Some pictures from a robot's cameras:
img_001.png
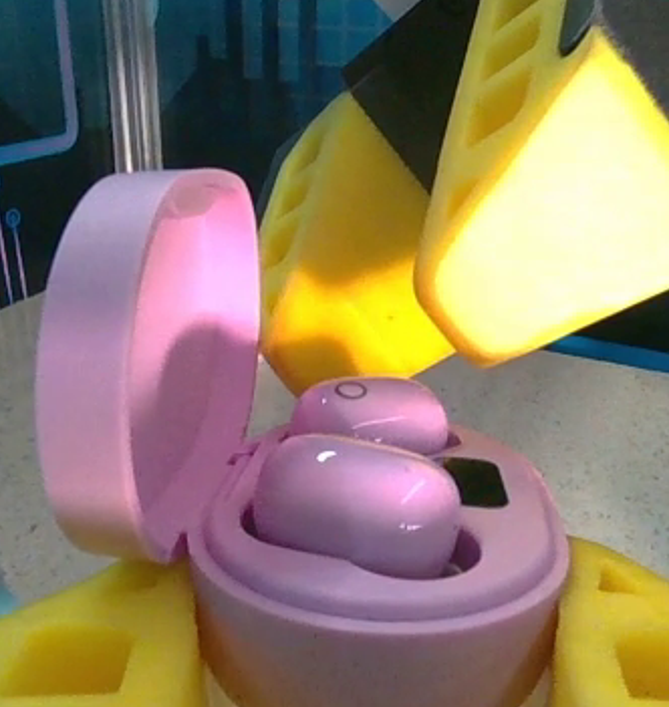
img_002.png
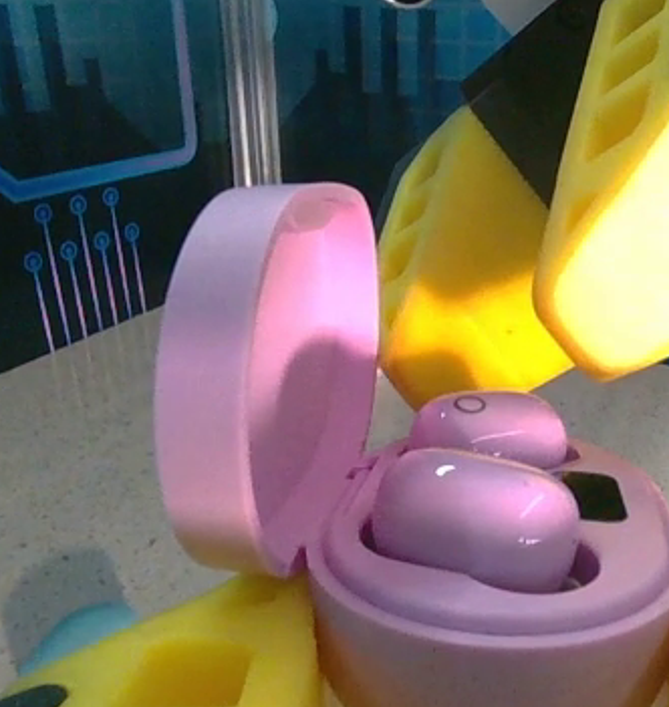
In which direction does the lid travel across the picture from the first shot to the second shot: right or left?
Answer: right
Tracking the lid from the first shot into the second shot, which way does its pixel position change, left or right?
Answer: right
